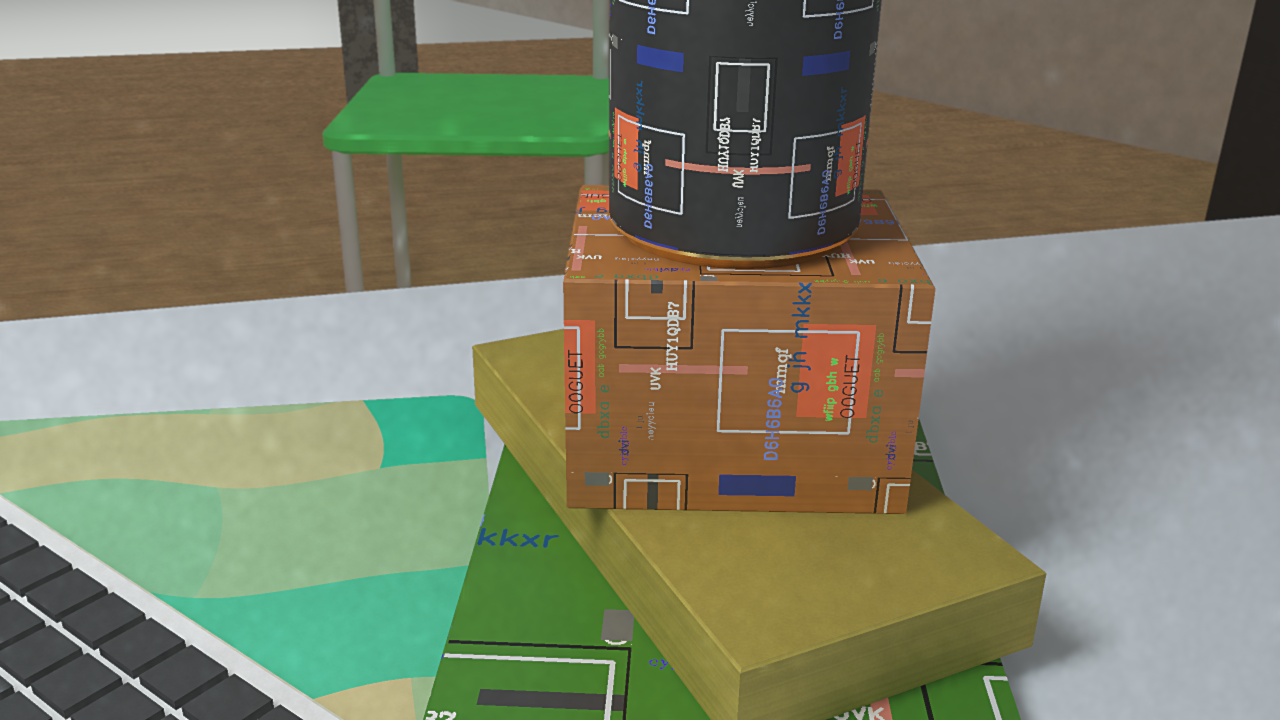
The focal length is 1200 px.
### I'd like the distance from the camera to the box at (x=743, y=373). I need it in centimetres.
33

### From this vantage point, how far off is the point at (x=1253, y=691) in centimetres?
34

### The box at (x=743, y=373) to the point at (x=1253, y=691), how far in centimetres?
17

